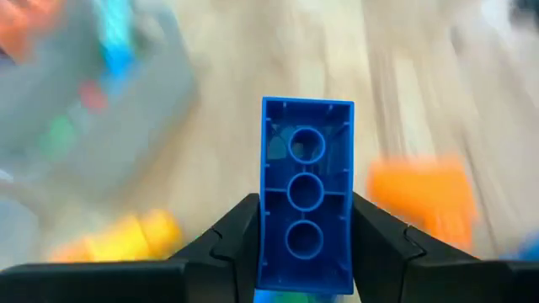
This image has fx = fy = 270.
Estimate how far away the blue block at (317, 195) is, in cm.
8.9
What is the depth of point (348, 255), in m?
0.088
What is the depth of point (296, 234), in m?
0.093
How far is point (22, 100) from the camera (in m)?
0.269
